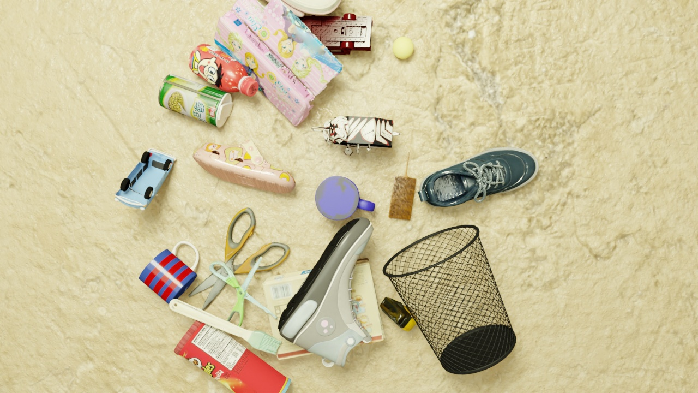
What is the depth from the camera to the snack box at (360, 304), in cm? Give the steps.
Edges: (269, 319), (376, 298)
True span across the view ≈ 21.0 cm
Span in pixels = √((376 - 269)² + (319 - 298)²) = 109 px
Focal length ≈ 500 px
Depth = focal length · true span / span in pixels = 500 · 21.0 / 109 = 96.3 cm
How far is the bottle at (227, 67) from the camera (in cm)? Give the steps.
Edges: (192, 51), (255, 94)
True span across the view ≈ 14.1 cm
Span in pixels = √((255 - 192)² + (94 - 51)²) = 76 px
Depth = focal length · true span / span in pixels = 500 · 14.1 / 76 = 92.8 cm
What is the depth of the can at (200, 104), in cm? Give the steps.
Edges: (160, 87), (231, 112)
True span across the view ≈ 14.1 cm
Span in pixels = √((231 - 160)² + (112 - 87)²) = 75 px
Depth = focal length · true span / span in pixels = 500 · 14.1 / 75 = 94.0 cm
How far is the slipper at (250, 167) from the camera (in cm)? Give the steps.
Edges: (193, 154), (294, 179)
True span across the view ≈ 19.8 cm
Span in pixels = √((294 - 193)² + (179 - 154)²) = 104 px
Depth = focal length · true span / span in pixels = 500 · 19.8 / 104 = 95.2 cm
